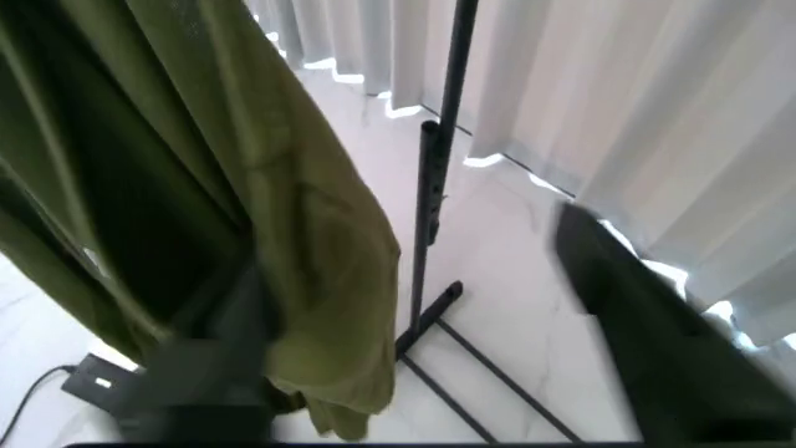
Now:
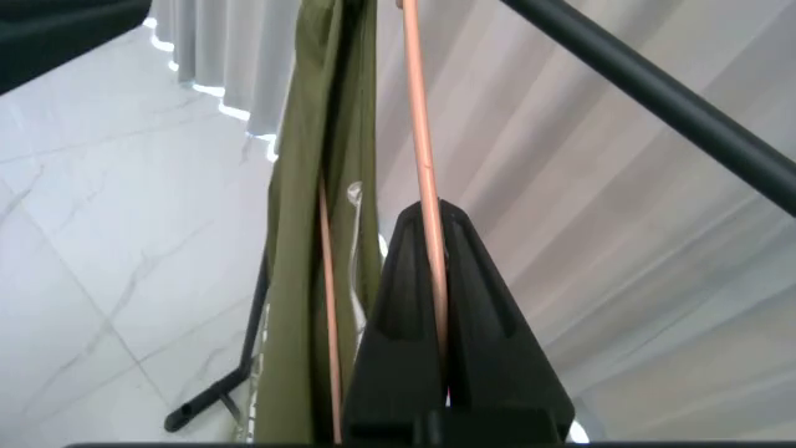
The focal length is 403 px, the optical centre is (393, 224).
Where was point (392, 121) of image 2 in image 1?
[517, 34]
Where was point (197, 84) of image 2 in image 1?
[307, 62]
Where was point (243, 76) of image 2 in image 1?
[348, 39]
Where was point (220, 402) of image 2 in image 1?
[402, 361]
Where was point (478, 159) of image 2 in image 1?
[637, 48]
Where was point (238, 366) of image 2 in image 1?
[410, 325]
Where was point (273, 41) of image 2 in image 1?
out of view
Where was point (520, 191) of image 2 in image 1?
[707, 71]
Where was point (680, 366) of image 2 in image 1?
out of view
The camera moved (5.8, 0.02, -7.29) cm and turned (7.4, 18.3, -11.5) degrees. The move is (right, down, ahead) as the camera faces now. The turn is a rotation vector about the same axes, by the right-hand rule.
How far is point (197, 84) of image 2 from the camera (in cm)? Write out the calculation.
Match in image 1: (307, 62)
Lens distortion: small
Corrected for the turn = (307, 62) rotated by (-7.4, -18.3, 11.5) degrees = (200, 77)
Parallax in y = 77 - 84 = -7 px, too small to triangulate
Depth ~ 179.4 cm
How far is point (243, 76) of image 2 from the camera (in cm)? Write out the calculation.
Match in image 1: (348, 39)
Lens distortion: small
Corrected for the turn = (348, 39) rotated by (-7.4, -18.3, 11.5) degrees = (250, 69)
Parallax in x = 250 - 243 = 7 px, too small to triangulate
Depth ~ 165.2 cm
